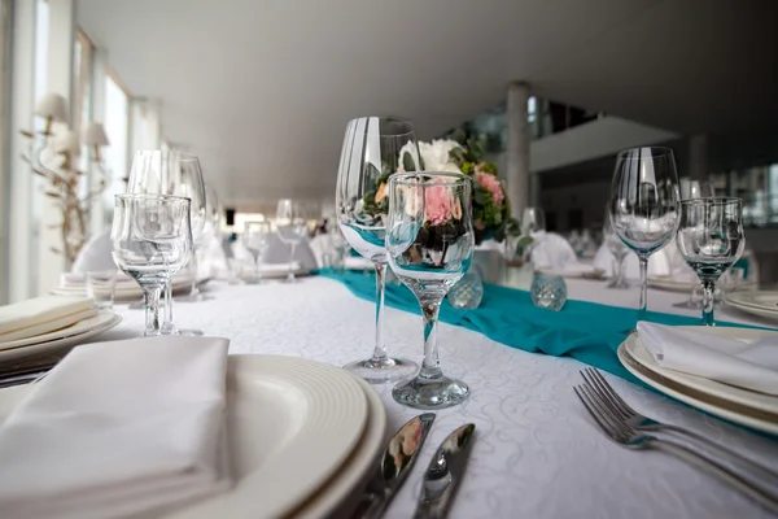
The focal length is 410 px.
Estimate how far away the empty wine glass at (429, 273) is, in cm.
43.7
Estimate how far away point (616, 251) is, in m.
1.292
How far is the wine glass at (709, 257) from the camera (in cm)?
65.0
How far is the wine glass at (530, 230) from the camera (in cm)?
197.3
